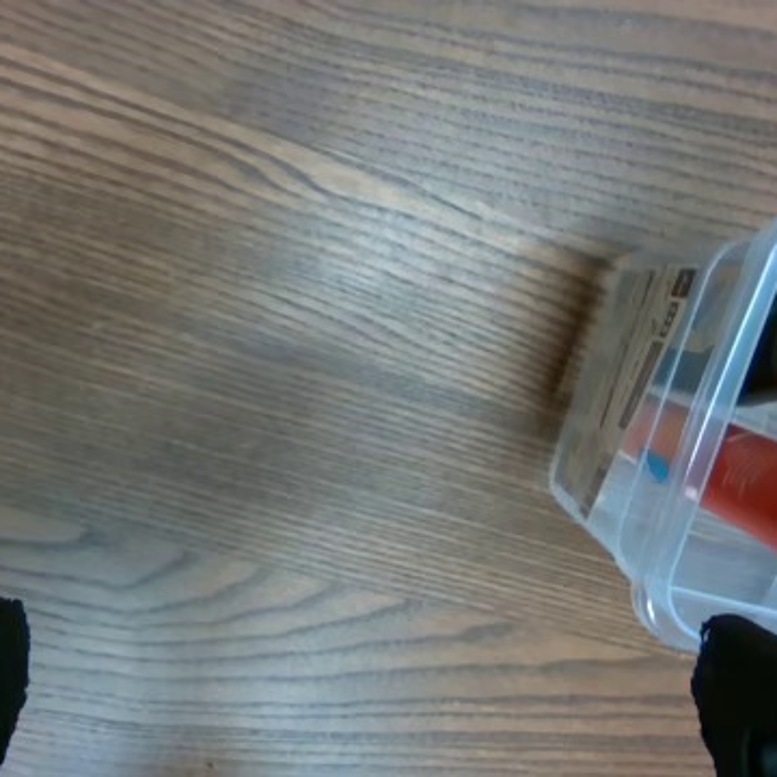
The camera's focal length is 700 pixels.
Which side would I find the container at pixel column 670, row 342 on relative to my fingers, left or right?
Measured against the claw, the container at pixel column 670, row 342 lies right.
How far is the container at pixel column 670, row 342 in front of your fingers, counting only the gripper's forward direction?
Along the gripper's pointing direction, the container at pixel column 670, row 342 lies ahead of the fingertips by 13.0 centimetres.
